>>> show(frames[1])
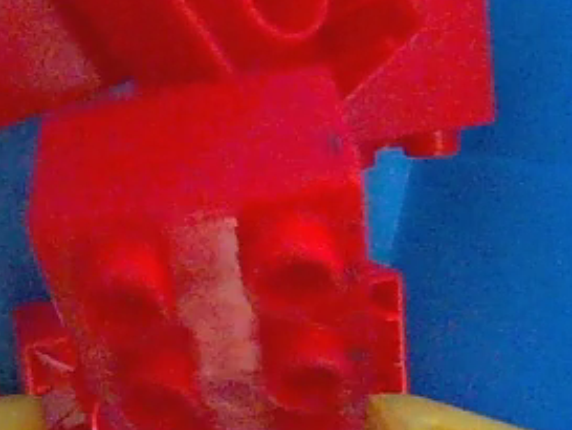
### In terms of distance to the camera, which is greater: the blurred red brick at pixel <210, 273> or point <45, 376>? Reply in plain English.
That would be point <45, 376>.

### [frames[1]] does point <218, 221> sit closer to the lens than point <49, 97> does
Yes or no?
Yes.

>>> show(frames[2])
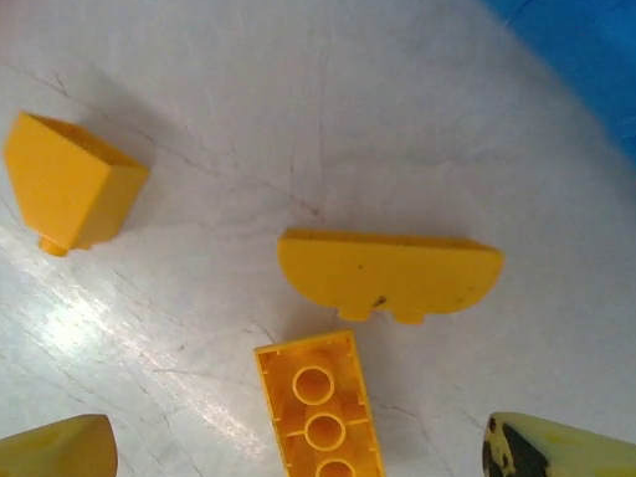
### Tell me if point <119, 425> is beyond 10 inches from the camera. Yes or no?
No.

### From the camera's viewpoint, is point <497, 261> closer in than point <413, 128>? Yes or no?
Yes.

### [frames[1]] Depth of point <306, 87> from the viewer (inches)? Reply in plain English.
Point <306, 87> sits about 3.5 inches away.

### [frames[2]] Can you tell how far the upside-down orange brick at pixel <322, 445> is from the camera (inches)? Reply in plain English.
6.1 inches.

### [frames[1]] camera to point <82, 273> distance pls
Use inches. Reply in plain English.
3.0 inches, roughly.

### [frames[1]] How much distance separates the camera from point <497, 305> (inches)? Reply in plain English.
It's about 5.8 inches away.

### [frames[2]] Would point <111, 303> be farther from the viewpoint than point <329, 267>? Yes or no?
Yes.

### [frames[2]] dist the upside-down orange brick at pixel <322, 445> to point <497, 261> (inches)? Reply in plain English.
Looks like 3.1 inches.

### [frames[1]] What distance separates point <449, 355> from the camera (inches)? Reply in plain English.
It's 6.2 inches away.

